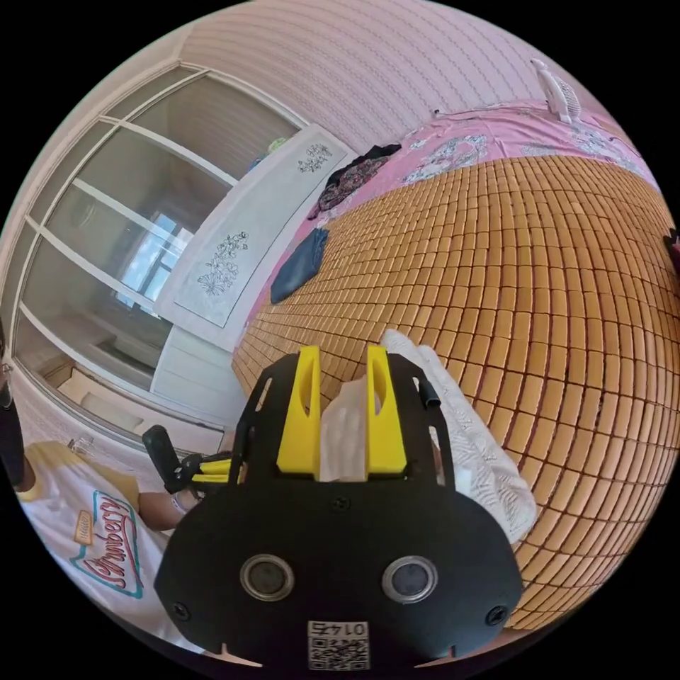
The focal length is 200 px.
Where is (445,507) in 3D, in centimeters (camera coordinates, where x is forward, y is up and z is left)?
(4.0, -4.5, -3.0)

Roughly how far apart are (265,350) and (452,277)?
0.596m

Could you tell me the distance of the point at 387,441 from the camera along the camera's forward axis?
0.214ft

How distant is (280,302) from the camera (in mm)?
781

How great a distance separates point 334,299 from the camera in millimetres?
481

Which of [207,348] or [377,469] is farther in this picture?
[207,348]

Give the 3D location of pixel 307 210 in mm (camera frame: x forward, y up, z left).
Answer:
(1165, 928, 219)

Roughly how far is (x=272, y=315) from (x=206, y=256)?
645 mm

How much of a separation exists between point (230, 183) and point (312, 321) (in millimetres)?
1286

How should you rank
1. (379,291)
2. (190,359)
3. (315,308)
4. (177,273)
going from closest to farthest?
(379,291) → (315,308) → (177,273) → (190,359)

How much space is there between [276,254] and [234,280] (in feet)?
0.990

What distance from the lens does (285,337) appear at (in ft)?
1.933

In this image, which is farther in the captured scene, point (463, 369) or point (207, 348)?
point (207, 348)

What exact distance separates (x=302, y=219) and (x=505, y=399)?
1409 millimetres

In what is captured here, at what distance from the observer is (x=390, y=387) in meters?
0.085

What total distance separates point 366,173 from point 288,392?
1.158 meters

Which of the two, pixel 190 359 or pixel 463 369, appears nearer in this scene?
pixel 463 369

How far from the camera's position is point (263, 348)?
0.687 m

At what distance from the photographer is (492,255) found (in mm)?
232

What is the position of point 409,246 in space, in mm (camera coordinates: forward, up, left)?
(376, 213, -146)

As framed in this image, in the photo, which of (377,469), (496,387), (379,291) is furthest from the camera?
(379,291)

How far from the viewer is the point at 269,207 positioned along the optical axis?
41.08 inches

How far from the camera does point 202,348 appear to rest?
1098 millimetres
